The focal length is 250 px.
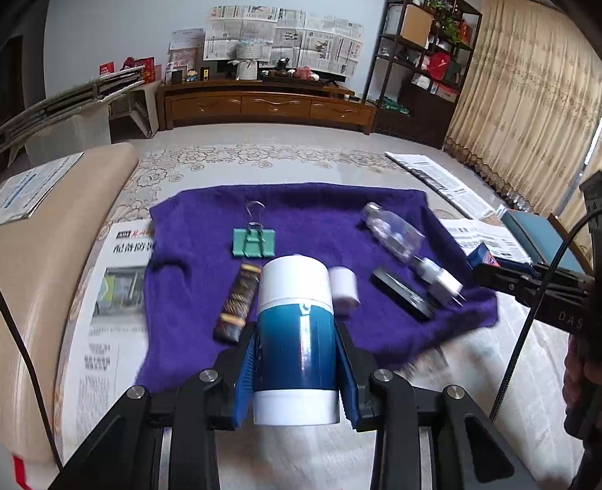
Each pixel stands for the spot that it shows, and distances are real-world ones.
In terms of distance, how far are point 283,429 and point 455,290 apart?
0.213m

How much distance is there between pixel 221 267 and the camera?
0.230 m

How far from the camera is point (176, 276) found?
0.602 feet

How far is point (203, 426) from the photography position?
0.050 meters

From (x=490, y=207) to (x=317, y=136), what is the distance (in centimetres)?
152.2

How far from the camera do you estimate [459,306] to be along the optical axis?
22.1 centimetres

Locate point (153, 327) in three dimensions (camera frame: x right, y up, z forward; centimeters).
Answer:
(-10.4, -5.6, 14.5)

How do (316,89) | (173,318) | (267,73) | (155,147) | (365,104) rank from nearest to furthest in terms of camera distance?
(173,318), (155,147), (267,73), (316,89), (365,104)

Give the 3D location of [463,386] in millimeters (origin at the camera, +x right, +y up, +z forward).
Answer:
(162, -134, 174)

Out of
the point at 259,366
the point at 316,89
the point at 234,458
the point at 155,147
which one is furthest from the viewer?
the point at 316,89

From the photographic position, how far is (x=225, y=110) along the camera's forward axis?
168.4 cm

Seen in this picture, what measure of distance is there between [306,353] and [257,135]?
1.777 metres

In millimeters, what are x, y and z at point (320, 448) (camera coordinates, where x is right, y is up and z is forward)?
(15, -142, 131)

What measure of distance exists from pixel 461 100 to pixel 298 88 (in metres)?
1.831

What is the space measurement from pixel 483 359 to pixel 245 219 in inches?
12.61

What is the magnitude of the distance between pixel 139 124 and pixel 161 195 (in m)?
1.722

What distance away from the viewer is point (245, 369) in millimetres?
82

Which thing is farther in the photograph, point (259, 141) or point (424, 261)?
point (259, 141)

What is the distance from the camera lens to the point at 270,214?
0.294 meters

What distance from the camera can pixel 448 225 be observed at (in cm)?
37.3

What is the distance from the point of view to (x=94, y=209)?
0.238m

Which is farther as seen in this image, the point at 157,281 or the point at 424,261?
the point at 424,261
